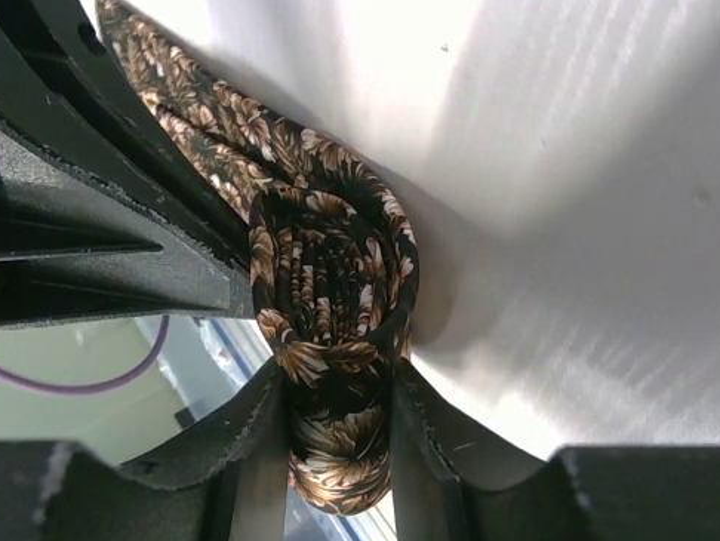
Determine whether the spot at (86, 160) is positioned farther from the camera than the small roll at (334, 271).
no
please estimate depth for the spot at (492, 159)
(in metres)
Depth: 0.125 m.
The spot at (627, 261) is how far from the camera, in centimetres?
Roughly 10.7 cm from the viewpoint.
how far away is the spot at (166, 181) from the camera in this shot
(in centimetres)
14.8 cm from the camera.
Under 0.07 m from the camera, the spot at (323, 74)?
no
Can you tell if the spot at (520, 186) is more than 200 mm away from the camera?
no
